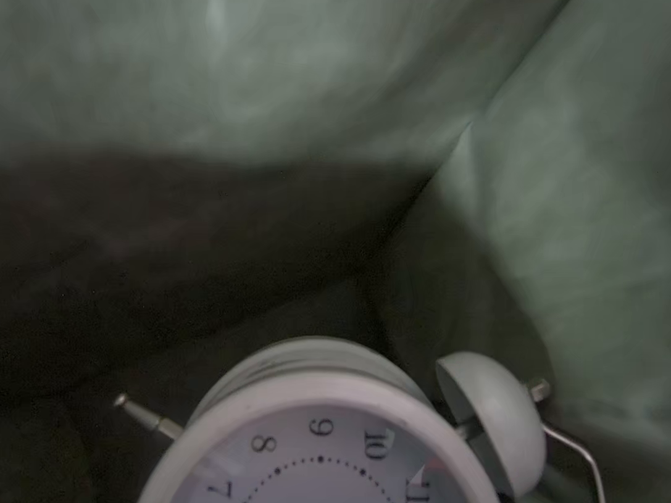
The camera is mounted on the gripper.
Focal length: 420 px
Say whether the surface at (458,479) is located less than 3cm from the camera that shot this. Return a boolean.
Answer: False
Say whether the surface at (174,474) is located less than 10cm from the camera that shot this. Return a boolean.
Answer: True
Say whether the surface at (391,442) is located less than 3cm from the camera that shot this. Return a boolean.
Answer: False
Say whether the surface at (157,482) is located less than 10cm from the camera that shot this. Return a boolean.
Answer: True
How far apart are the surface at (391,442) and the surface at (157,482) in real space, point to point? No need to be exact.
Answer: Roughly 4cm in a straight line.
